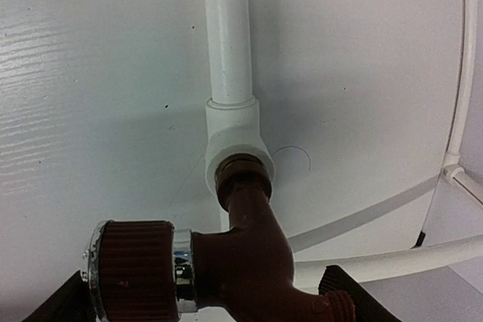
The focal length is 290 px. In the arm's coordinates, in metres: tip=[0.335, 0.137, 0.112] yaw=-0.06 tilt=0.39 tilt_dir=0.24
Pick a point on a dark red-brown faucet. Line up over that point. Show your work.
Dark red-brown faucet: at (152, 273)
Going straight down, the gripper lands at: (214, 285)
Offset right in the image ≈ -0.020 m
Offset up in the image ≈ 0.015 m
Image right, in the arm's axes = (cos(yaw), sin(yaw)) = (cos(-0.06), sin(-0.06)) = (0.998, -0.060)
Image up, in the arm's axes = (-sin(yaw), cos(yaw)) = (0.060, 0.998)
Move = offset right · image right + offset up · image up = -0.020 · (0.998, -0.060) + 0.015 · (0.060, 0.998) = (-0.019, 0.016) m
Goal = tip + move = (0.335, 0.137) + (-0.019, 0.016) = (0.316, 0.153) m
Distance to move = √((-0.019)² + 0.016²) = 0.025 m
Already lined up (within 0.02 m)? 0.025 ≥ 0.02, so no
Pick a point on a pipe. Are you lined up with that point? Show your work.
Pipe: at (374, 267)
Going straight down, the gripper lands at: (214, 285)
Offset right in the image ≈ 0.168 m
Offset up in the image ≈ -0.101 m, after correcting for the viewing angle (in raw pixels, the point is above the landing spot)
Image right, in the arm's axes = (cos(yaw), sin(yaw)) = (cos(-0.06), sin(-0.06)) = (0.998, -0.060)
Image up, in the arm's axes = (-sin(yaw), cos(yaw)) = (0.060, 0.998)
Move = offset right · image right + offset up · image up = 0.168 · (0.998, -0.060) + (-0.101) · (0.060, 0.998) = (0.162, -0.111) m
Goal = tip + move = (0.335, 0.137) + (0.162, -0.111) = (0.497, 0.026) m
Distance to move = √(0.162² + (-0.111)²) = 0.196 m
Lined up (within 0.02 m)? 0.196 ≥ 0.02, so no
